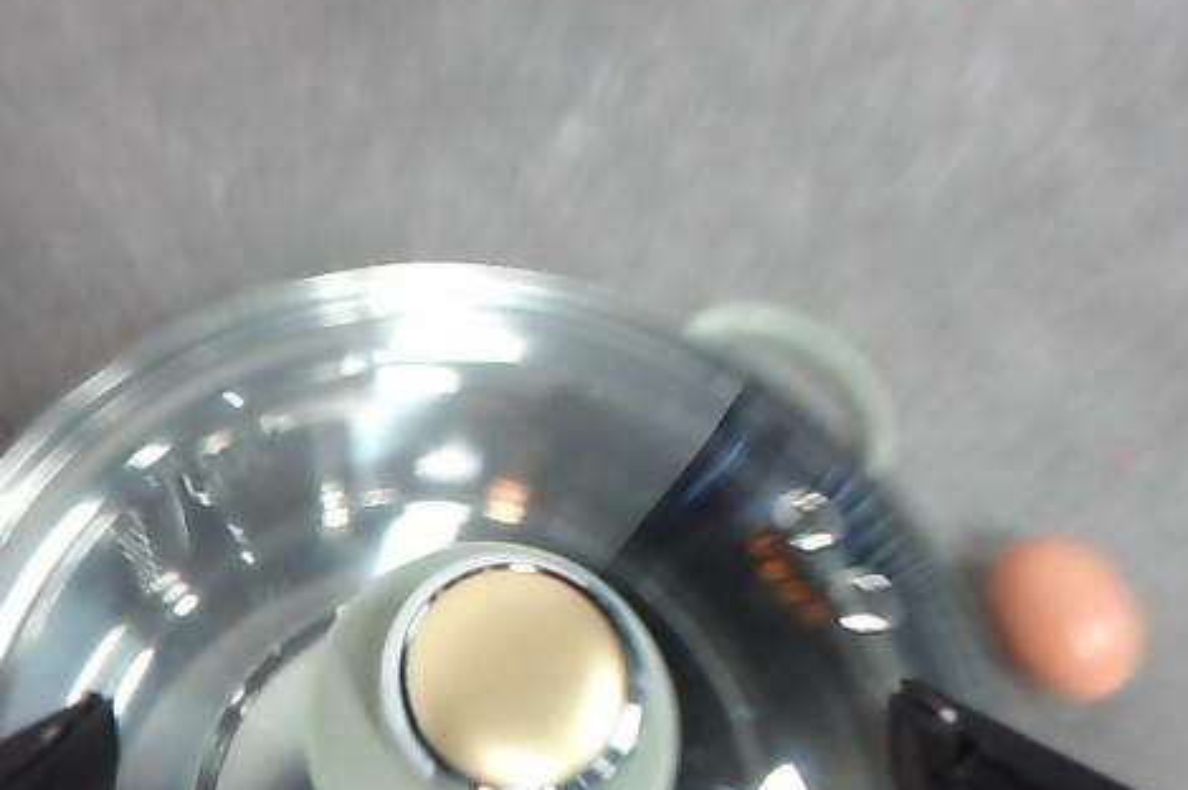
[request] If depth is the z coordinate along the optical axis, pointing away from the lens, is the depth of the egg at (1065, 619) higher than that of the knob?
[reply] yes
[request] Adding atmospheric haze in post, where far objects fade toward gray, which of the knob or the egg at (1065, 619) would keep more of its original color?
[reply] the knob
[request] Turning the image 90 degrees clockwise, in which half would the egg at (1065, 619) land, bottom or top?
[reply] bottom
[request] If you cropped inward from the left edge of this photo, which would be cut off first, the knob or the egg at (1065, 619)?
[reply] the knob
